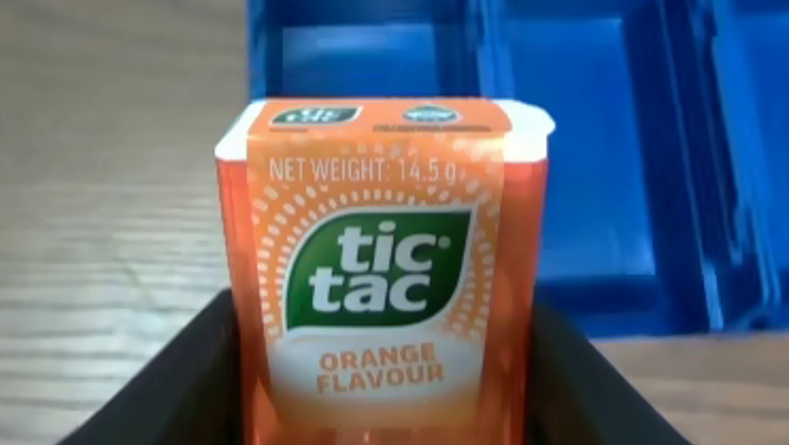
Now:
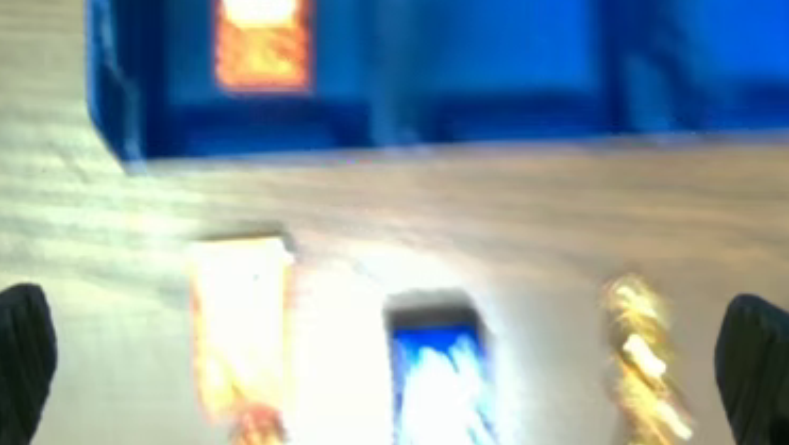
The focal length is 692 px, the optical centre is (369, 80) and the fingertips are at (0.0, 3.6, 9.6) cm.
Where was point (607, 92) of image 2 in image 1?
[669, 286]
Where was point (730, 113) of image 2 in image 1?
out of view
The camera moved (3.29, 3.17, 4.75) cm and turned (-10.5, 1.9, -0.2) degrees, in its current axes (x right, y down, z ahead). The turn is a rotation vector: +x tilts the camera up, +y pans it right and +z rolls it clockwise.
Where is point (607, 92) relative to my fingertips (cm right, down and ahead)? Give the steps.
Match in image 1: (669, 286)
Lens distortion: small
Without the rotation = (669, 286) rotated by (10.5, -1.9, 0.2) degrees = (631, 153)
Parallax in y = 153 − 92 = 61 px
Pixels from centre = 153 − 80 = 73 px
Depth = (focal length × move down − pixels from centre × move ahead) / parallax = (692 × 3.17 − 73 × 4.75) / 61 = (2193.64 − 346.75) / 61 = 1846.89 / 61 = 30.3 cm
Right of the camera = (x − centre x) × depth / focal length = (607 − 369) × 30.3 / 692 = 10.4 cm
Down from the camera = (y − centre y) × depth / focal length = (92 − 80) × 30.3 / 692 = 0.5 cm
Offset = (right, down, depth) − fingertips = (10.4, 0.5, 30.3) − (0.0, 3.6, 9.6) = (10.4, -3.1, 20.7) cm
Between the fingers? no
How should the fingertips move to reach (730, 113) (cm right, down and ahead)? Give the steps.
Match in image 1: out of view, so can't triangulate
Depth by eye ≈ 29.1 cm
Right of the camera = (x − centre x) × depth / focal length = (730 − 369) × 29.1 / 692 = 15.2 cm
Down from the camera = (y − centre y) × depth / focal length = (113 − 80) × 29.1 / 692 = 1.4 cm
Offset = (right, down, depth) − fingertips = (15.2, 1.4, 29.1) − (0.0, 3.6, 9.6) = (15.2, -2.2, 19.5) cm
Between the fingers? no
